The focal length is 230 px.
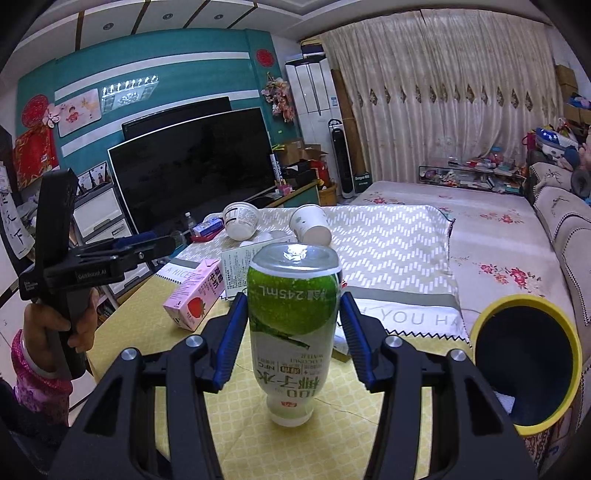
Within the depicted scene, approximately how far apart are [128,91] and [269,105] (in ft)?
5.083

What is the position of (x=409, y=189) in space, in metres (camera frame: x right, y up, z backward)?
(1.186, 0.532, -2.055)

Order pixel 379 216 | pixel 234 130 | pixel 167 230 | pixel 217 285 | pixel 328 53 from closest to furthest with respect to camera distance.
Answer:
pixel 217 285 → pixel 379 216 → pixel 167 230 → pixel 234 130 → pixel 328 53

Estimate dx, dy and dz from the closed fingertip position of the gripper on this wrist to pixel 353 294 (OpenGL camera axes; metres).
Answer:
(0.082, -0.035, -0.170)

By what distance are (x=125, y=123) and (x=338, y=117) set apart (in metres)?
2.235

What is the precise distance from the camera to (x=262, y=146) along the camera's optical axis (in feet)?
6.789

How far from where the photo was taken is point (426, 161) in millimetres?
2299

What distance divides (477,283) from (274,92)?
2587 millimetres

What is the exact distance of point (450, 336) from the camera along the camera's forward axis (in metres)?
0.191

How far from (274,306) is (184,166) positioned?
1813mm

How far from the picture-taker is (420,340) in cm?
20.2

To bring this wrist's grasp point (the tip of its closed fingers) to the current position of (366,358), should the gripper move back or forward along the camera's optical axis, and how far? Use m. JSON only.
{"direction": "back", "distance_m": 0.059}

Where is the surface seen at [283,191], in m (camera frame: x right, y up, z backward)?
(-0.089, 0.463, -2.053)

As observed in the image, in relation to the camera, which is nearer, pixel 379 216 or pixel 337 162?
pixel 379 216

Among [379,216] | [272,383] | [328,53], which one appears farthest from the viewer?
[328,53]

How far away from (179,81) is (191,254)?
1.922m

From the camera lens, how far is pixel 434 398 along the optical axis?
2.28 inches

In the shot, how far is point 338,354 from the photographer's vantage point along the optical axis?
8.76 inches

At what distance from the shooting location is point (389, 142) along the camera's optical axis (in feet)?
8.100

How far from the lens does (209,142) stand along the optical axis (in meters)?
1.678

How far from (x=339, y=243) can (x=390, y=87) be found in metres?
2.703

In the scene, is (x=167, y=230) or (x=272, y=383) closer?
(x=272, y=383)

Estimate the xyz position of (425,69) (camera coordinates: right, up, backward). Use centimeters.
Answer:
(151.2, 197.6, -168.3)

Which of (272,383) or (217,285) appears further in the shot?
(217,285)

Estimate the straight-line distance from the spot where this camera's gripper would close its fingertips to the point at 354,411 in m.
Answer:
0.133

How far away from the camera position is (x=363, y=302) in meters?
0.280

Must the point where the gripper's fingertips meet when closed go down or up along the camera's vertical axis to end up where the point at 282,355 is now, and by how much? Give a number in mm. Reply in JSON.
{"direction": "down", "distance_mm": 22}
